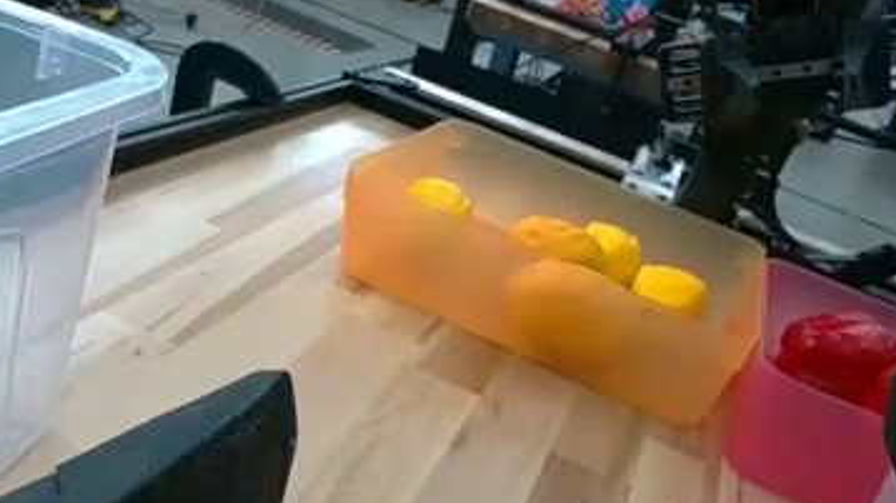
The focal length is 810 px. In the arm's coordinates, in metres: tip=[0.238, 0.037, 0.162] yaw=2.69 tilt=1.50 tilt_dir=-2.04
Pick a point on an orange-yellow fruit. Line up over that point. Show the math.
Orange-yellow fruit: at (566, 319)
Where the gripper would land: below the image
Gap right in the image: about 0.053 m
Gap up in the image: about 0.315 m
Image right, in the arm's axes = (cos(yaw), sin(yaw)) = (cos(2.69), sin(2.69)) = (-0.900, 0.436)
Image up, in the arm's axes = (-sin(yaw), cos(yaw)) = (-0.436, -0.900)
Move = gap right * image right + gap up * image up = 0.053 * (-0.900, 0.436) + 0.315 * (-0.436, -0.900) = (-0.185, -0.260) m
Target = tip + move = (0.238, 0.037) + (-0.185, -0.260) = (0.053, -0.223) m
Length of the move = sqrt((-0.185)^2 + (-0.260)^2) = 0.319 m
Lined up already (within 0.02 m)? 0.319 >= 0.02, so no
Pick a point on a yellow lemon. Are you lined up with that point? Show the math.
Yellow lemon: at (624, 251)
Where the gripper would land: below the image
Gap right in the image: about 0.094 m
Gap up in the image: about 0.415 m
Image right, in the arm's axes = (cos(yaw), sin(yaw)) = (cos(2.69), sin(2.69)) = (-0.900, 0.436)
Image up, in the arm's axes = (-sin(yaw), cos(yaw)) = (-0.436, -0.900)
Move = gap right * image right + gap up * image up = 0.094 * (-0.900, 0.436) + 0.415 * (-0.436, -0.900) = (-0.266, -0.333) m
Target = tip + move = (0.238, 0.037) + (-0.266, -0.333) = (-0.028, -0.296) m
Length of the move = sqrt((-0.266)^2 + (-0.333)^2) = 0.426 m
Lined up (within 0.02 m)? 0.426 >= 0.02, so no
